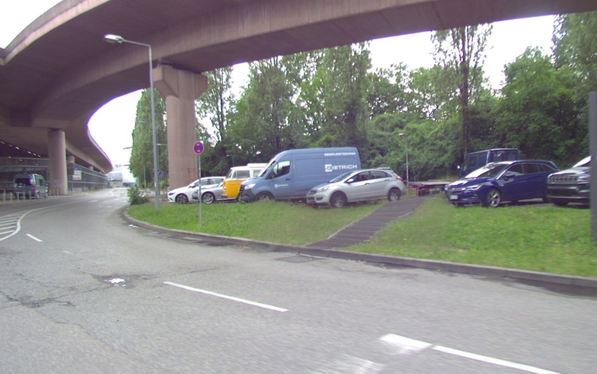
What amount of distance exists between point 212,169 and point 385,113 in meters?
24.2

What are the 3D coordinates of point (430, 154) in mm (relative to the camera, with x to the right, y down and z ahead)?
(11562, -2757, 37261)

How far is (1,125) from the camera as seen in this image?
5982cm

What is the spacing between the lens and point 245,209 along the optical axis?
18472 millimetres

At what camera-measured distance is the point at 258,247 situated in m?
11.7

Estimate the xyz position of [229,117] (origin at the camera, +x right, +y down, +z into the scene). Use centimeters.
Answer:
(-890, -888, 5823)

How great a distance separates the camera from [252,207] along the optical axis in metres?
18.0

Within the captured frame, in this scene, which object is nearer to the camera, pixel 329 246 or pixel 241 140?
pixel 329 246

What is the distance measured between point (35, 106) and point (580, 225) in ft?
196

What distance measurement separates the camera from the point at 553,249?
8.14 m

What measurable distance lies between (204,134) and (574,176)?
171 ft

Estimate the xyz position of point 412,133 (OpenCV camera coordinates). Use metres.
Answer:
(11.10, -5.06, 41.42)

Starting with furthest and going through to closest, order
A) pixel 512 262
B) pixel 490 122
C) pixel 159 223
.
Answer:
pixel 490 122
pixel 159 223
pixel 512 262

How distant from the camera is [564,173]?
1212 centimetres

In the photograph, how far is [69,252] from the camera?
1169 cm

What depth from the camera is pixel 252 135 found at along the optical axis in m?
51.5

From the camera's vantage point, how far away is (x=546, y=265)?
271 inches

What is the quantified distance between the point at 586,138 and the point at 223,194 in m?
26.1

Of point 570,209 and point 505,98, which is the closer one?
point 570,209

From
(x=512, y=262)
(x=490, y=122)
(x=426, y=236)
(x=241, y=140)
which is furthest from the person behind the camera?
(x=241, y=140)

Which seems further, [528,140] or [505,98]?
[505,98]

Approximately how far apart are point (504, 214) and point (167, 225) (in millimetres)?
11784

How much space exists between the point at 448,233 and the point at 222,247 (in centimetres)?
598
